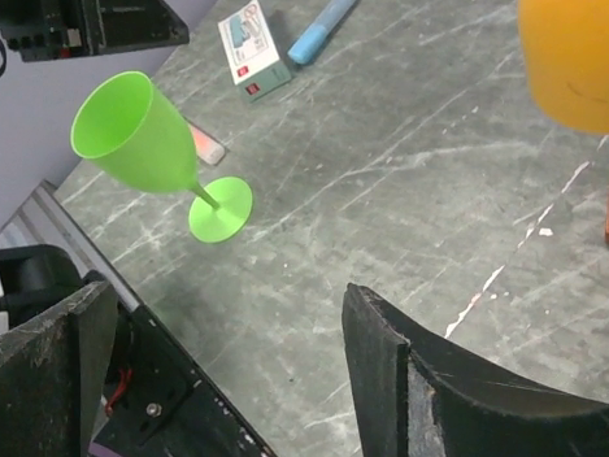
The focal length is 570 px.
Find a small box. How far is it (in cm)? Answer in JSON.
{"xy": [261, 74], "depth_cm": 59.0}
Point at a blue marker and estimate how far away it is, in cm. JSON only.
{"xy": [310, 42], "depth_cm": 59.3}
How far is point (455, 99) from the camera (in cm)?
49.4
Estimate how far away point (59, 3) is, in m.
0.306
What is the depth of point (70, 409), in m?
0.111
